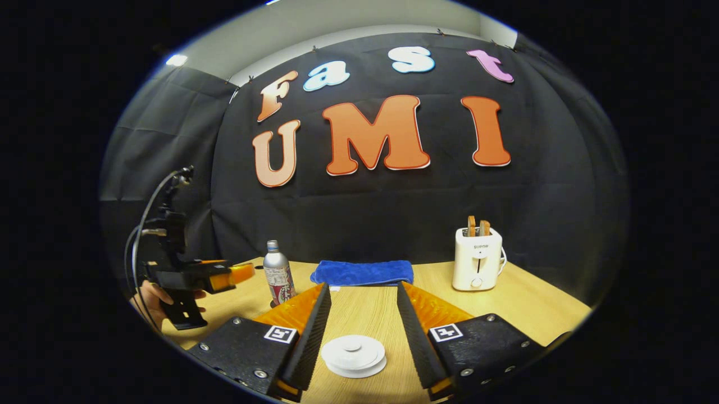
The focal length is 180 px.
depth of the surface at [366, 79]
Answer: Approximately 56.4 cm
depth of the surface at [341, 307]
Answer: Approximately 39.0 cm
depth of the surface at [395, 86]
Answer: Approximately 53.4 cm
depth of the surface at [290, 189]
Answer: Approximately 70.2 cm
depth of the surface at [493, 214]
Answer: Approximately 50.4 cm
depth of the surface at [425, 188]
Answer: Approximately 56.8 cm
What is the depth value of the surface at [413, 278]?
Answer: Approximately 53.1 cm
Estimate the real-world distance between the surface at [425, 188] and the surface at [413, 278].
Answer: Approximately 34.2 cm
